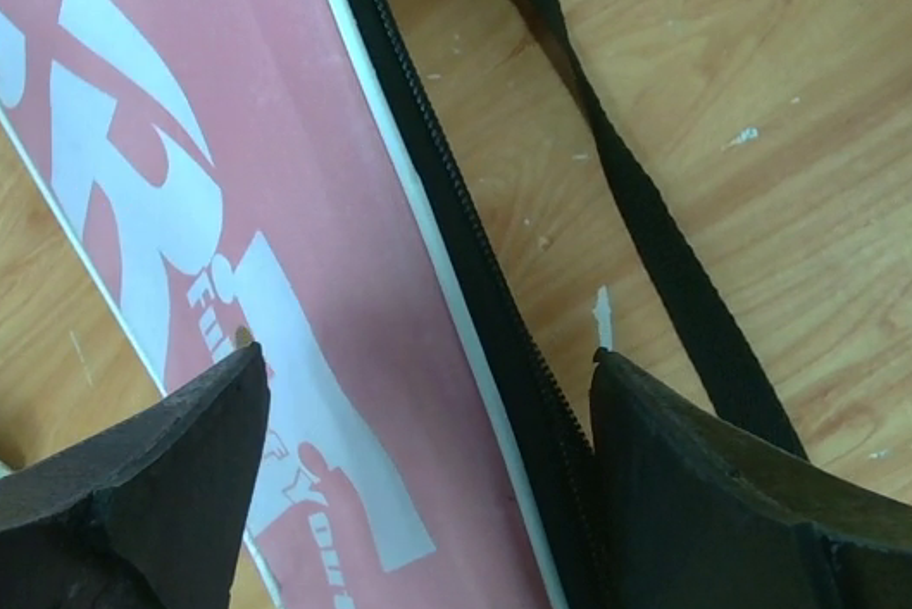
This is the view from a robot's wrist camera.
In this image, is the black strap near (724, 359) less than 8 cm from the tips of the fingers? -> No
